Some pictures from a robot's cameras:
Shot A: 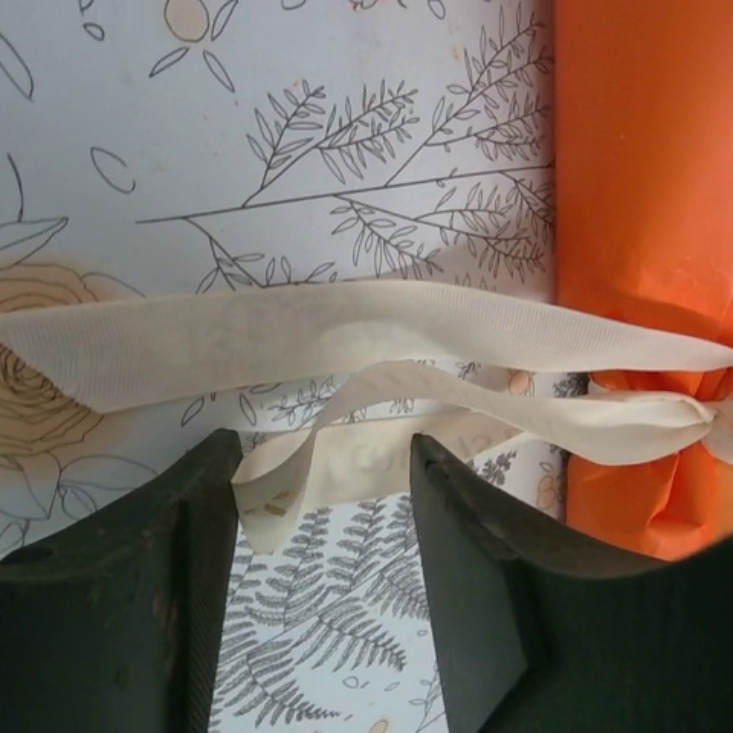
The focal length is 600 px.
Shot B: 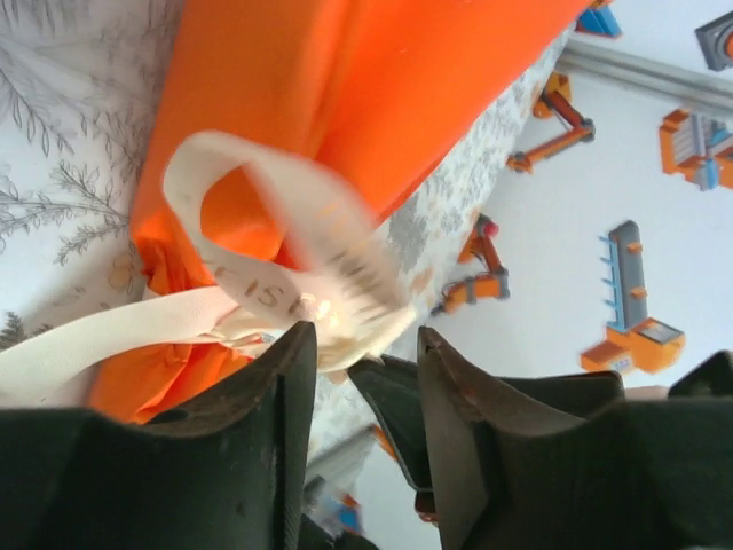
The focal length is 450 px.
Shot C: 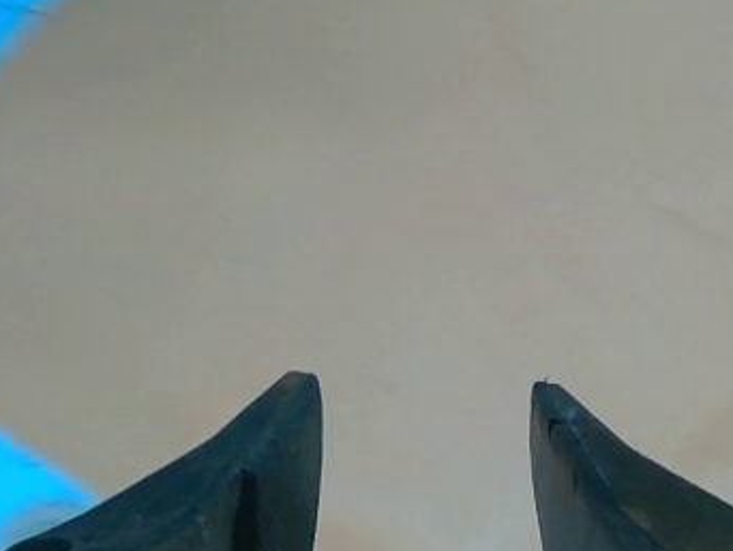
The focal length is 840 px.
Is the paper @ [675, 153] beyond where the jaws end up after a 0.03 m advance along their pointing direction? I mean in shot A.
Yes

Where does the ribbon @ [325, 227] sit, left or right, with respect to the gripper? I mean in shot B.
Left

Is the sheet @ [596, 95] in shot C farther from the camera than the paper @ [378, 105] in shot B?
Yes

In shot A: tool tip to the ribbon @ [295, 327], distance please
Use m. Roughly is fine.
~0.03 m

